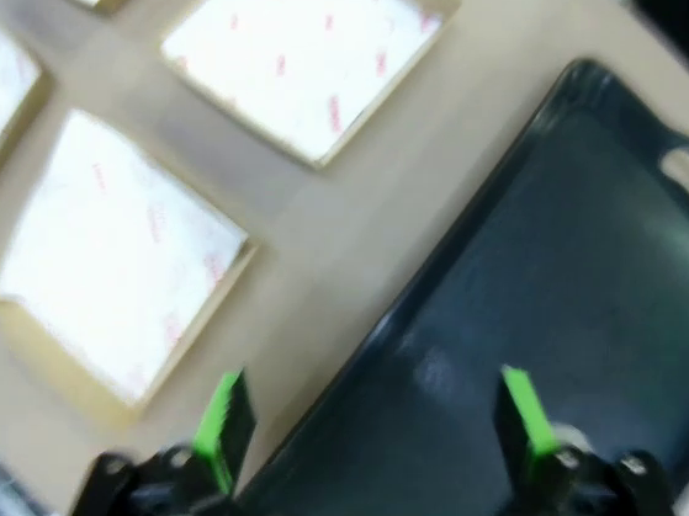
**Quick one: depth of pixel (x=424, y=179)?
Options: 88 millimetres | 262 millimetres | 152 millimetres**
262 millimetres

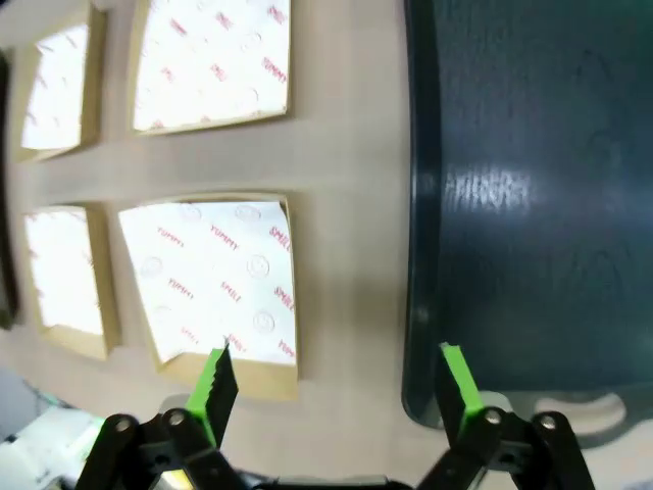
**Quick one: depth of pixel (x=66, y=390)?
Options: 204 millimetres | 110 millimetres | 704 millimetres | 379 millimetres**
379 millimetres

